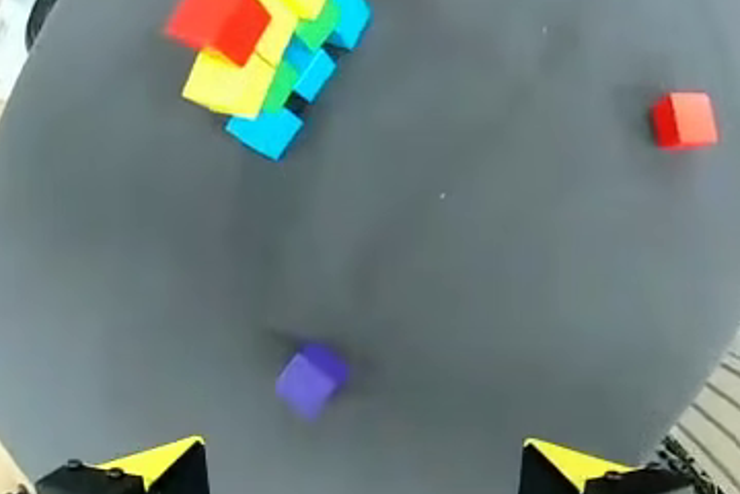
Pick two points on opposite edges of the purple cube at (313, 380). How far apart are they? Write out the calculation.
Actual span ≈ 3.4 cm
Edges: (288, 359), (332, 396)
Apparent span = √((332 - 288)² + (396 - 359)²) = 57 px
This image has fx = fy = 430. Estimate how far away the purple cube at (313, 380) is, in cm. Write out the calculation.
Depth = focal length · actual span / apparent span = 430 · 3.4 / 57 = 25.6 cm
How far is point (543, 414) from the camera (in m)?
0.249
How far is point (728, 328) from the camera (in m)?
0.213
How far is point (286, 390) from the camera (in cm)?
25.4
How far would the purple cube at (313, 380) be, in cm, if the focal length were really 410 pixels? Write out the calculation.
Depth = focal length · actual span / apparent span = 410 · 3.4 / 57 = 24.5 cm
